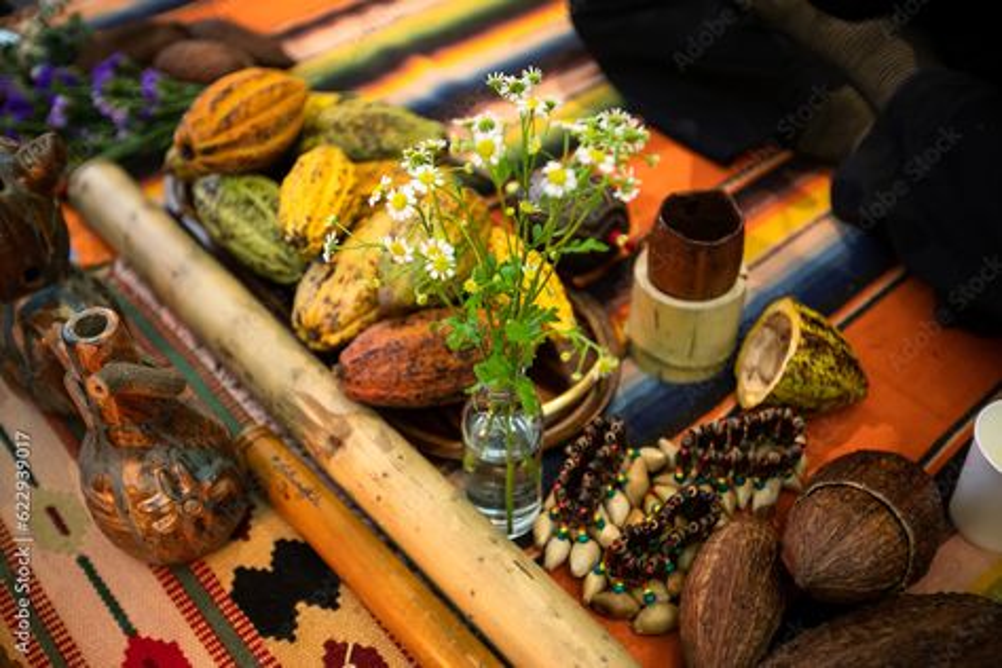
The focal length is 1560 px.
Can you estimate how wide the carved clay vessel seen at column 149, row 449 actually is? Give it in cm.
About 12 cm across.
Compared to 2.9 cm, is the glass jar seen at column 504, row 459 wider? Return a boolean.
True
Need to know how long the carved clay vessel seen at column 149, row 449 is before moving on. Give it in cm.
22 cm end to end.
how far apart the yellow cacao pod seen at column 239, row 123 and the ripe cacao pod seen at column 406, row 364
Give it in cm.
Straight line: 34 cm.
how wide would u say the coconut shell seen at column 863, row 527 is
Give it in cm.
It measures about 11 cm.
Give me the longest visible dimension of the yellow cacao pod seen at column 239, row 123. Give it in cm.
My estimate is 16 cm.
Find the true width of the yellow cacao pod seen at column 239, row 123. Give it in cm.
My estimate is 9 cm.
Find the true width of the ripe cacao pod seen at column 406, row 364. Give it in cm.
8 cm
